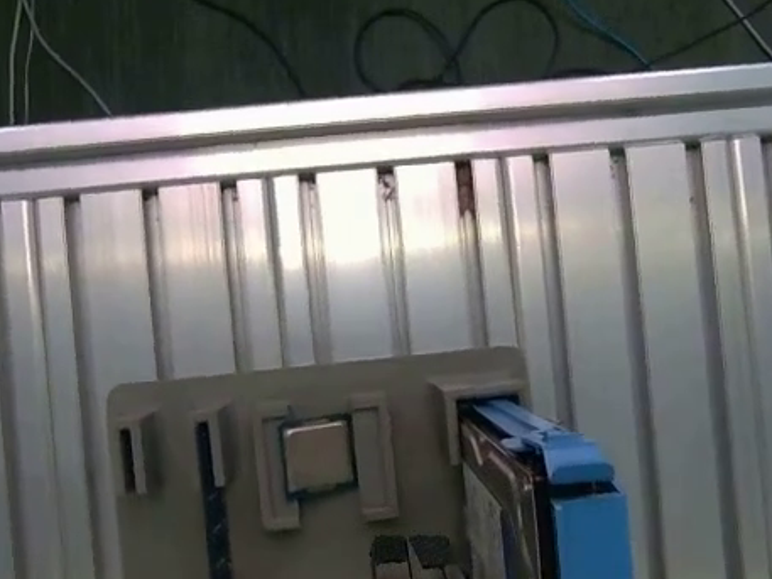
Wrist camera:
<question>Ignore everything else; how wide is the processor chip, in cm? Roughly is fine.</question>
<answer>3 centimetres</answer>
<question>Which is at less depth: the processor chip or the disk?</question>
<answer>The disk</answer>
<question>How far would I have to move to get from the processor chip near [320, 453] to the disk near [546, 490] in a straight line, in cm? Roughly is fine.</question>
<answer>16 centimetres</answer>
